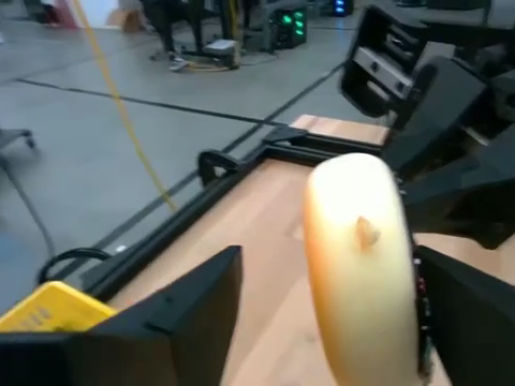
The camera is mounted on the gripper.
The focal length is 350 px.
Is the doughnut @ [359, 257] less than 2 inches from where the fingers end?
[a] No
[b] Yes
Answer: [b]
